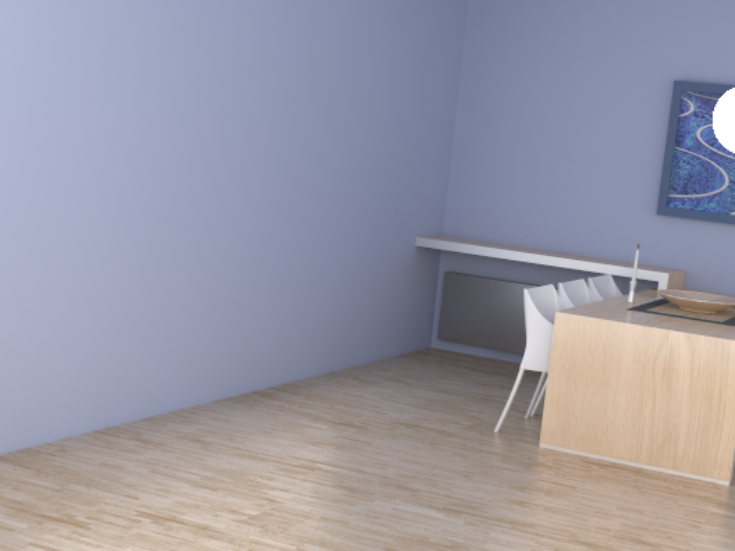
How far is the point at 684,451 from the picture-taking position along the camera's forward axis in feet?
19.7

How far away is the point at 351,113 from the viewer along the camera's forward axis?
25.0 feet

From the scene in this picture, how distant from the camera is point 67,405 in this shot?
224 inches

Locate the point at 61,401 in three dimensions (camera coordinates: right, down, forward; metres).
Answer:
(-1.36, 0.57, 5.65)

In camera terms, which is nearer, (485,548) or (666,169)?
(485,548)

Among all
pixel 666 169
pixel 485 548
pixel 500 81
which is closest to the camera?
pixel 485 548

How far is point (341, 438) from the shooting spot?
6148 millimetres

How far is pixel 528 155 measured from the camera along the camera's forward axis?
8775mm

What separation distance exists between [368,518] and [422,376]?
10.4ft

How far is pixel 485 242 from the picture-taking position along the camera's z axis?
8.85 meters

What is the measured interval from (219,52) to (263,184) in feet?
2.73

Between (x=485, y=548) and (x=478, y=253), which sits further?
(x=478, y=253)

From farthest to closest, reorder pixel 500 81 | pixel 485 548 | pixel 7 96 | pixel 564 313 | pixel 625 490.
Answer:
1. pixel 500 81
2. pixel 564 313
3. pixel 625 490
4. pixel 7 96
5. pixel 485 548

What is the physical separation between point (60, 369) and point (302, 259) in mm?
2069

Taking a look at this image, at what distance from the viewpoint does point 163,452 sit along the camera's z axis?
18.4 ft

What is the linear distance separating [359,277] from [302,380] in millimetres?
879

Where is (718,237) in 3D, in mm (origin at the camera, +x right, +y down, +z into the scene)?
(2366, -262, 8177)

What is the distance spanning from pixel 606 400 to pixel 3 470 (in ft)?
9.49

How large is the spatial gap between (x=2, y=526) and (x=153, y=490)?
0.72 metres

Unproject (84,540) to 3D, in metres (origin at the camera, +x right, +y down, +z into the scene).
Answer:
(-0.98, 0.93, 4.37)

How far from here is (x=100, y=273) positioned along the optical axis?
5766mm

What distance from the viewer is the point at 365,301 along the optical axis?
8154 mm
